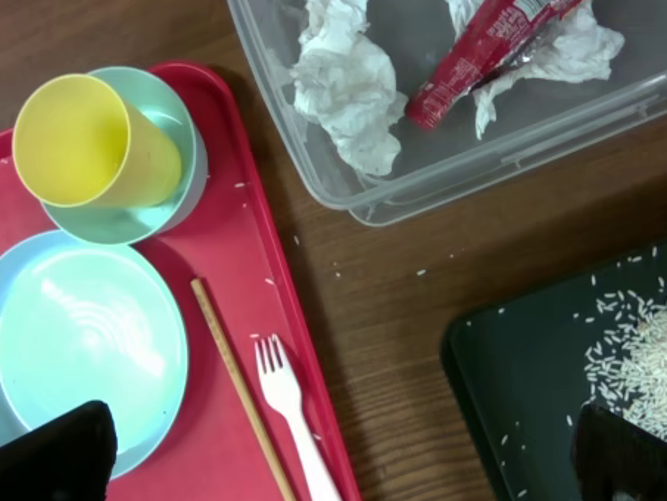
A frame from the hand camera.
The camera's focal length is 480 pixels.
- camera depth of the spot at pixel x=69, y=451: 80mm.
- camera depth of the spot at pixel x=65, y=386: 363mm.
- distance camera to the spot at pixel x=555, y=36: 288mm.
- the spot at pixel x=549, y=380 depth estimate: 305mm.
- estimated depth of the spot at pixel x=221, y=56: 355mm.
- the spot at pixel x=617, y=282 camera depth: 300mm.
